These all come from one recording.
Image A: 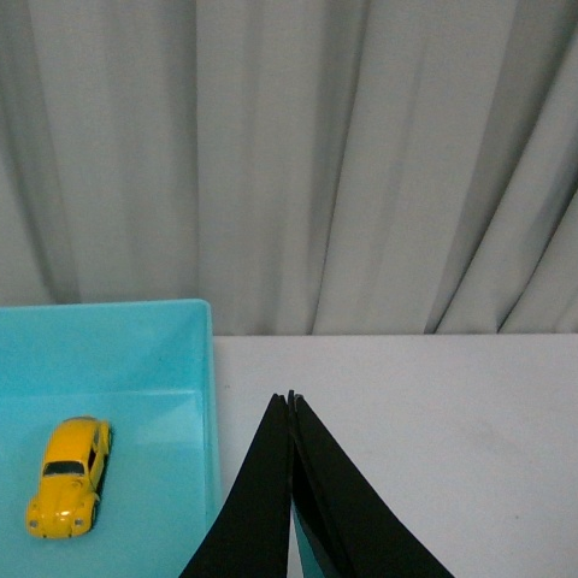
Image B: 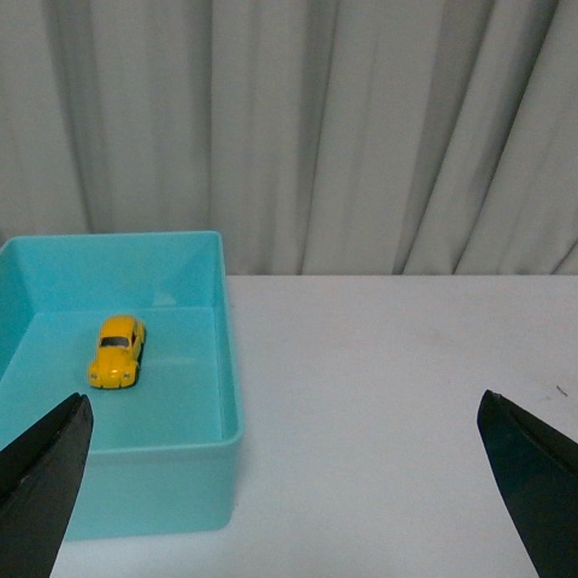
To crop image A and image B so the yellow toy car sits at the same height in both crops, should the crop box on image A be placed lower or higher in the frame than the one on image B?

lower

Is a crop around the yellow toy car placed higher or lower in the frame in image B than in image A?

higher

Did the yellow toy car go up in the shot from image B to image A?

no

